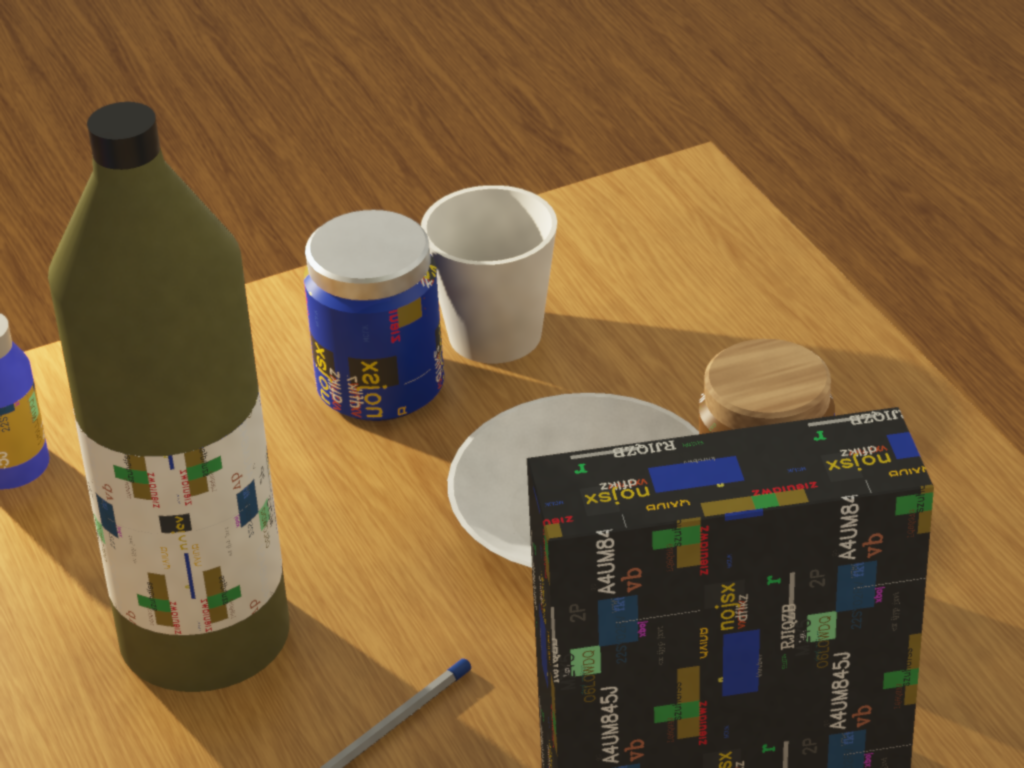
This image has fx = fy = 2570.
How wide is the bottle at x=169, y=416 where the fingers would close on it?
[A] 0.05 m
[B] 0.22 m
[C] 0.14 m
[D] 0.09 m
-> D
Depth reading at the cup?
[A] 0.85 m
[B] 2.43 m
[C] 1.44 m
-> C
width check, the jar at x=374, y=315 vs 0.1 m: is it wider
[A] No
[B] Yes
-> A
Give me the width of the cup, please.
[A] 0.02 m
[B] 0.07 m
[C] 0.03 m
-> B
What is the depth value of the bottle at x=169, y=416?
[A] 3.37 m
[B] 1.17 m
[C] 1.99 m
-> B
Guess the length of the cup.
[A] 0.10 m
[B] 0.20 m
-> A
What's the overall length of the jar at x=374, y=315?
[A] 0.20 m
[B] 0.12 m
-> B
